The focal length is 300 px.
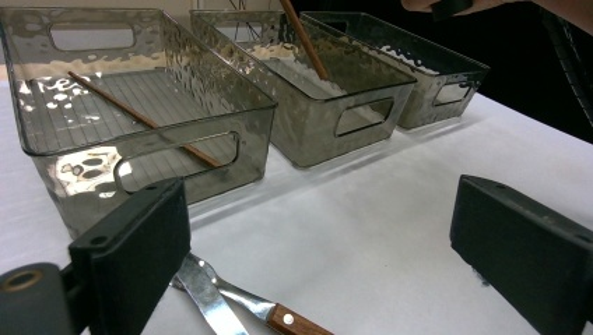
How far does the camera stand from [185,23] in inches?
15.56

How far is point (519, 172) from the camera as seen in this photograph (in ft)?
1.21

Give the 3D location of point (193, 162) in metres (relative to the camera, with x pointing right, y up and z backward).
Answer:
(-0.093, 0.005, -0.276)

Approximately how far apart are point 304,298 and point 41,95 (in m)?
0.34

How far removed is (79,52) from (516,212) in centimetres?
43.7

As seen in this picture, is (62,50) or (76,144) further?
(62,50)

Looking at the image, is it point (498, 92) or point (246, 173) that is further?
point (498, 92)

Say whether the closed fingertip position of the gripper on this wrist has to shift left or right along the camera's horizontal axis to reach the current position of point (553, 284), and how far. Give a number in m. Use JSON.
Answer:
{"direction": "right", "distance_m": 0.045}

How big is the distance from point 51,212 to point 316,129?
8.28 inches

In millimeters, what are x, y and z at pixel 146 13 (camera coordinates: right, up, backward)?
(-183, 189, -367)

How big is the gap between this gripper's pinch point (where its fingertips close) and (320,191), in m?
0.17

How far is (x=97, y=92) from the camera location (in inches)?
13.34

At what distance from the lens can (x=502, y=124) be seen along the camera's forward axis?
46.8 centimetres

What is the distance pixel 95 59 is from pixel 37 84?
0.07m

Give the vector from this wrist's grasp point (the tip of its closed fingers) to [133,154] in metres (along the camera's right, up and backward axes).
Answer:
(-0.107, 0.015, -0.066)

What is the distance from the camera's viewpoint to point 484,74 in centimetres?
41.8

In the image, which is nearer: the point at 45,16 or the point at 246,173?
the point at 246,173

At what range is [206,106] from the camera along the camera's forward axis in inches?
13.30

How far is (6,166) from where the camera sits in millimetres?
238

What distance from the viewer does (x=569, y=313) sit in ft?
0.20

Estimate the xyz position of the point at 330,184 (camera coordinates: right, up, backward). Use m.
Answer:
(0.033, -0.016, -0.289)

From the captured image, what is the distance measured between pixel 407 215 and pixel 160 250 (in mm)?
242

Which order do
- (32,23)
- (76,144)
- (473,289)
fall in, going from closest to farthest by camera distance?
(473,289)
(76,144)
(32,23)

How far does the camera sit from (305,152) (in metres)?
0.28

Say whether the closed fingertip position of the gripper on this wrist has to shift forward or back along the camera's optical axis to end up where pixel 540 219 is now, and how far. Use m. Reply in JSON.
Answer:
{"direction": "back", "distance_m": 0.046}

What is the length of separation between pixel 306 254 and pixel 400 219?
0.10m

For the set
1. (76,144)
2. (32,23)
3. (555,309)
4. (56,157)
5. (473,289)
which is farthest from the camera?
(32,23)
